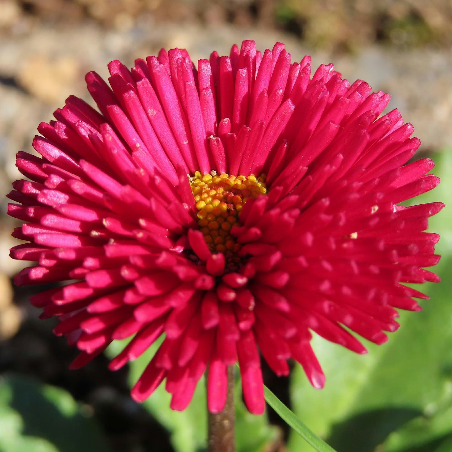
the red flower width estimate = 4 cm.
